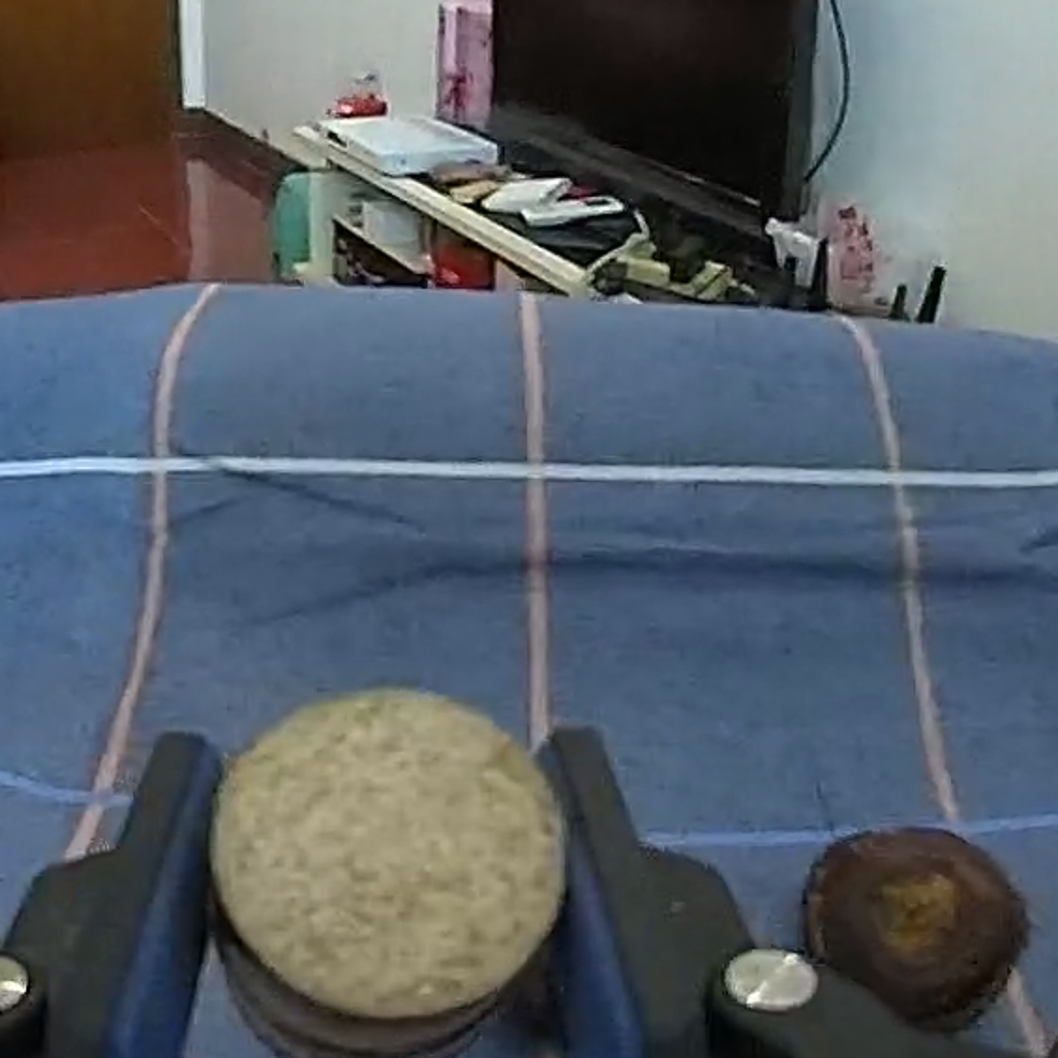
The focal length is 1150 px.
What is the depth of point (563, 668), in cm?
24.9
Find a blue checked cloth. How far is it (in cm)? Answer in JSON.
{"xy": [785, 584], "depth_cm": 25.3}
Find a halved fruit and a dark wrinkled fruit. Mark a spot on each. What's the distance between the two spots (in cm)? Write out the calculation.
Halved fruit: pixel (391, 884), depth ≈ 9.4 cm
Dark wrinkled fruit: pixel (910, 916), depth ≈ 16.9 cm
Gap across the image ≈ 9.8 cm
Depth gap = 16.9 − 9.4 = 7.5 cm
Straight-line distance = √(gap across the image² + depth gap²) = √(9.8² + 7.5²) = 12.3 cm
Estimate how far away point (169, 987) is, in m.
0.086
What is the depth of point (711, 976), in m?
0.078
